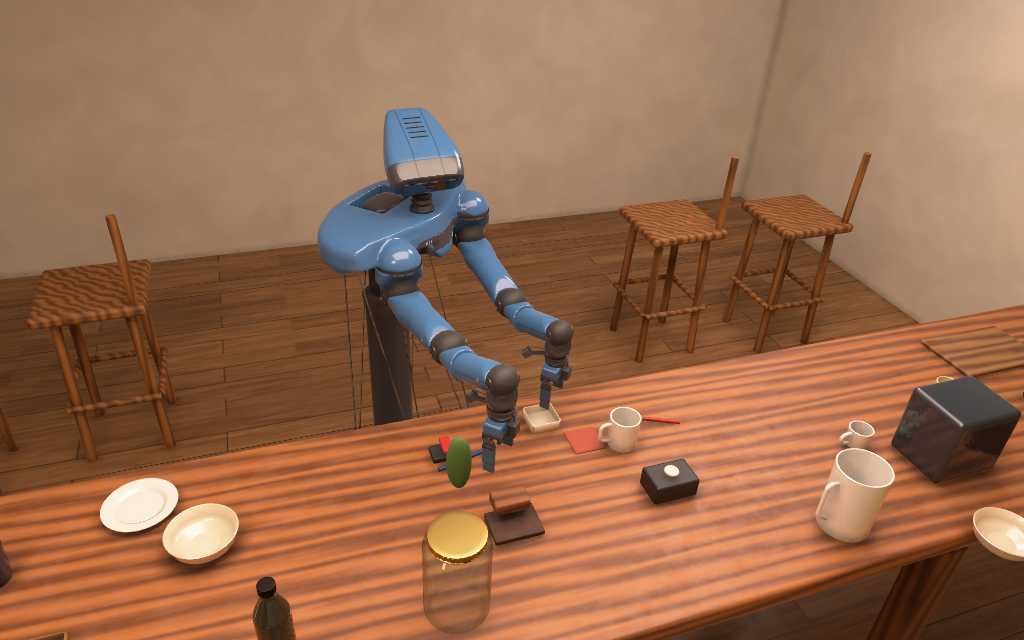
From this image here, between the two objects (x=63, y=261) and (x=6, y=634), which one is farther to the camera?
(x=63, y=261)

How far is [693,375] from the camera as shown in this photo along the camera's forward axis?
245.9 centimetres

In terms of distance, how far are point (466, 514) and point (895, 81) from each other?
417.7 cm

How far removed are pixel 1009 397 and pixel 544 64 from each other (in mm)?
3461

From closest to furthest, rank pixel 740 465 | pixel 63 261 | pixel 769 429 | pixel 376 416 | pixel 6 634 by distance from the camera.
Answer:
pixel 6 634 < pixel 740 465 < pixel 769 429 < pixel 376 416 < pixel 63 261

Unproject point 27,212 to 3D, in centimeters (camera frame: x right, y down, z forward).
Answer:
(-282.6, -62.7, 437.4)

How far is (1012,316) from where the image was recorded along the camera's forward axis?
286.5 centimetres

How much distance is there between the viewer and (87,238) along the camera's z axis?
456.5 centimetres

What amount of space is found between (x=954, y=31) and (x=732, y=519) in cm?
350.1

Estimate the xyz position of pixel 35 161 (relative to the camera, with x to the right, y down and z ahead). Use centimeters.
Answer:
(-269.7, -89.7, 424.6)

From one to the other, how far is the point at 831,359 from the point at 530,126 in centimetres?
311.4

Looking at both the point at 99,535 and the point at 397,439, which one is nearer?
the point at 99,535

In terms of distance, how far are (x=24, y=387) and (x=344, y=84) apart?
2414mm

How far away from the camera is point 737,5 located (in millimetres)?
5175

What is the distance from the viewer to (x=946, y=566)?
6.590 ft

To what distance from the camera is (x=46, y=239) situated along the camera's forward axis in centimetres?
448.9

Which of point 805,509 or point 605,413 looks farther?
point 605,413

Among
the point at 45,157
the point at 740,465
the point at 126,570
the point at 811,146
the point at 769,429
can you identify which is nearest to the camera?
the point at 126,570

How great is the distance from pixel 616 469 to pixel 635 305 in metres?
2.022

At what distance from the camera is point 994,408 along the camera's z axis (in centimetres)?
202.8

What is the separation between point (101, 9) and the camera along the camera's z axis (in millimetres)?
3964

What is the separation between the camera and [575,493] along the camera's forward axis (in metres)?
1.996

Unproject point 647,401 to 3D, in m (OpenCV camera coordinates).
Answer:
(0.422, 0.254, 2.335)
